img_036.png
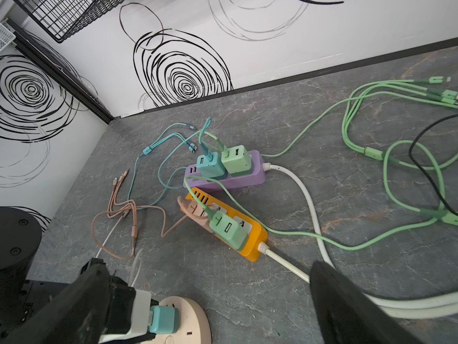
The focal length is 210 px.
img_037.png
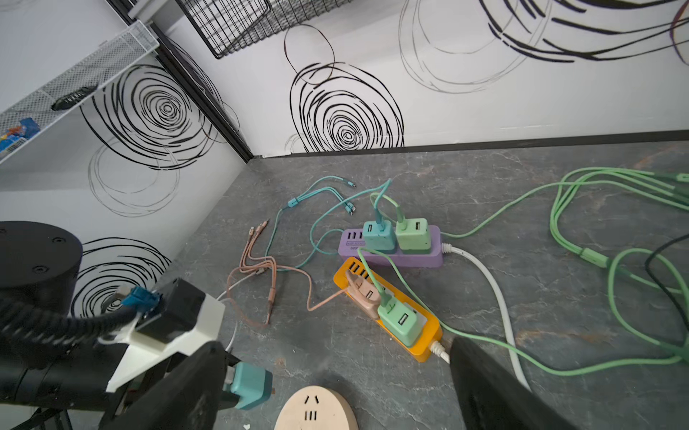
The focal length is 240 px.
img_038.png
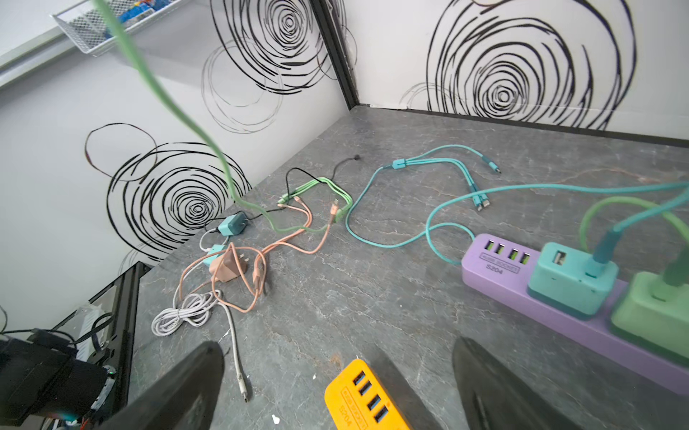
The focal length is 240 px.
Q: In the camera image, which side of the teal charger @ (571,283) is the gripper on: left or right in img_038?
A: left
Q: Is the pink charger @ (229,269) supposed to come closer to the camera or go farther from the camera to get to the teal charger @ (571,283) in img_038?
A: closer
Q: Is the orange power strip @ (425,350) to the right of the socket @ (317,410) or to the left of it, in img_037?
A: right
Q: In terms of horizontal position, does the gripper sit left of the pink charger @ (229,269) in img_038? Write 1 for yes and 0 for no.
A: 0
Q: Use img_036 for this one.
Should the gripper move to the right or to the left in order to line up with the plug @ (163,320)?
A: left
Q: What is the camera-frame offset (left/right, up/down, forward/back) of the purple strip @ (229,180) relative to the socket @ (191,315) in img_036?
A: 6.1 cm to the right, then 16.1 cm up, then 8.7 cm forward
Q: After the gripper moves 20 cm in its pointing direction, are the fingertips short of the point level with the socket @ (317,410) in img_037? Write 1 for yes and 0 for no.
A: 0
